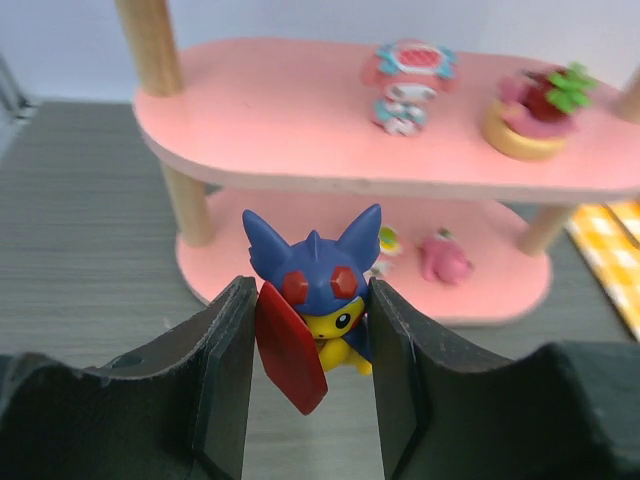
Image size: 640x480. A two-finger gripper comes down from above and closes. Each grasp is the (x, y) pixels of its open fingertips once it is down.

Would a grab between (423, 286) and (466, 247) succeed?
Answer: Yes

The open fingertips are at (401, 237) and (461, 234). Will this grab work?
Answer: No

